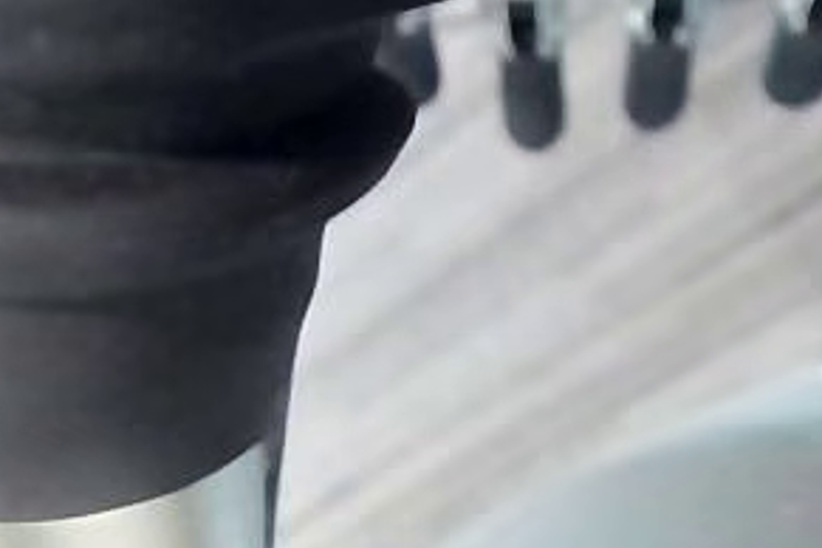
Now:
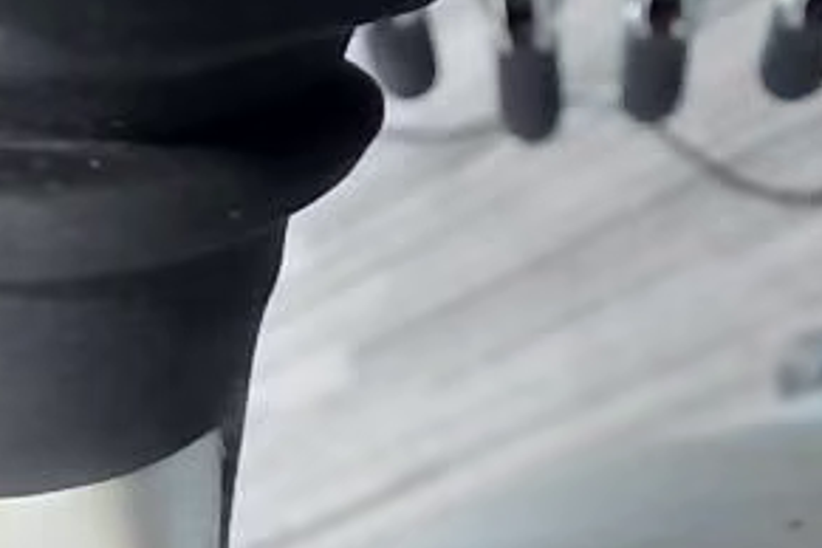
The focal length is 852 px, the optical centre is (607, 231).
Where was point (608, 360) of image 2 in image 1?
[454, 372]
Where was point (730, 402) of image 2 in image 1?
[549, 403]
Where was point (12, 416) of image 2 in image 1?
on the gripper
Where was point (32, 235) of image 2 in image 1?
on the gripper
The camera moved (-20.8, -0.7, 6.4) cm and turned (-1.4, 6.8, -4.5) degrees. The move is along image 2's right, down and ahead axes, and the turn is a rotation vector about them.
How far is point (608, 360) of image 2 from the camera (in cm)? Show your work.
Match in image 1: (454, 372)
Lens distortion: small
Corrected for the turn = (454, 372) rotated by (1.4, -6.8, 4.5) degrees = (337, 338)
Parallax in x = 337 - 608 = -271 px
Pixels from centre = 337 - 607 = -270 px
Depth = (focal length * move right - pixels from centre * move ahead) / parallax = (852 * (-20.8) - (-270) * 6.4) / (-271) = (-17721.6 - (-1728)) / (-271) = -15993.6 / (-271) = 59.0 cm
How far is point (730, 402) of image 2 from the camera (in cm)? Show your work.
Match in image 1: (549, 403)
Lens distortion: small
Corrected for the turn = (549, 403) rotated by (1.4, -6.8, 4.5) degrees = (434, 375)
Parallax in x = 434 - 730 = -296 px
Pixels from centre = 434 - 607 = -173 px
Depth = (focal length * move right - pixels from centre * move ahead) / parallax = (852 * (-20.8) - (-173) * 6.4) / (-296) = (-17721.6 - (-1107.2)) / (-296) = -16614.4 / (-296) = 56.1 cm
